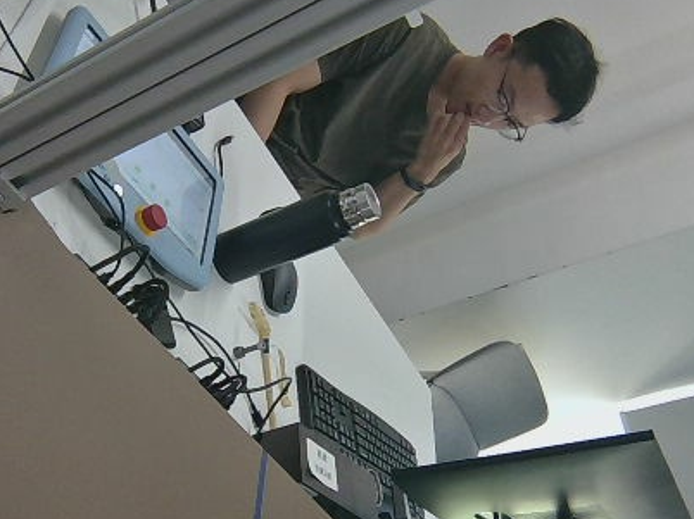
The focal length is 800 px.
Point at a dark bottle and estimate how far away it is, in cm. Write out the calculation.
Position in the image: (304, 228)
Edge pixels: (286, 207), (305, 255)
Size in the image = sqrt((305 - 286)^2 + (255 - 207)^2) = 52 px
Real size: about 6.7 cm
Depth = focal length * real size / size in the image = 800 * 6.7 / 52 = 103.1 cm
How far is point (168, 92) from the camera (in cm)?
49.6
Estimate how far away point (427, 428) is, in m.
1.704
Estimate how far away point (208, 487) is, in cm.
71.0
